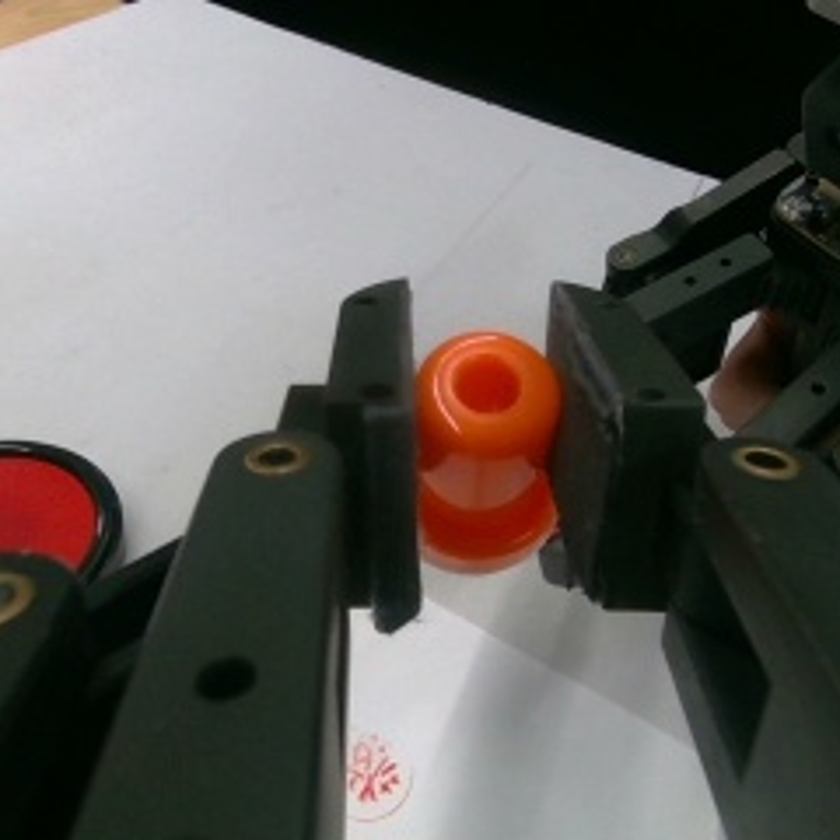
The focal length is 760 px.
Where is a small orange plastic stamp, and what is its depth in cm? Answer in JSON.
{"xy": [484, 376], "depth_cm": 10.4}
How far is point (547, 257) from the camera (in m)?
0.373
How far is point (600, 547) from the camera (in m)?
0.086
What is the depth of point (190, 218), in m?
0.347
